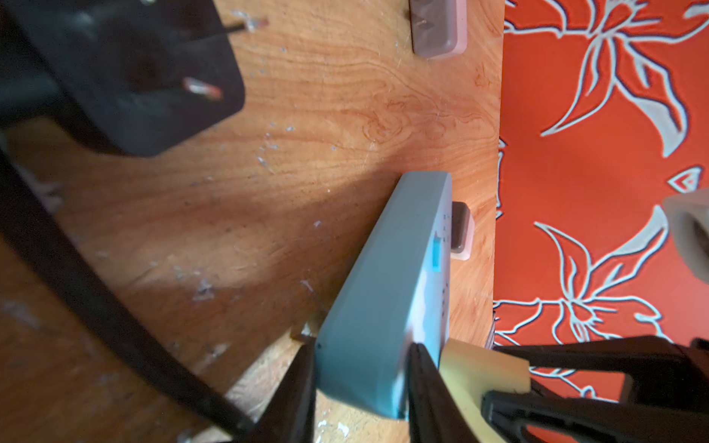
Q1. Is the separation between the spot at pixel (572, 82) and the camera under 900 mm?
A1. Yes

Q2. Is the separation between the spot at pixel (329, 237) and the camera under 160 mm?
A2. Yes

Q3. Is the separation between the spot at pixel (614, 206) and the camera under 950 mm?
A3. Yes

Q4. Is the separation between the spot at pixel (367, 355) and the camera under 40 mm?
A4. No

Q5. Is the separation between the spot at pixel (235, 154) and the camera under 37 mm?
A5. No

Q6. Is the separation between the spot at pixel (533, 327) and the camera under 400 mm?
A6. No

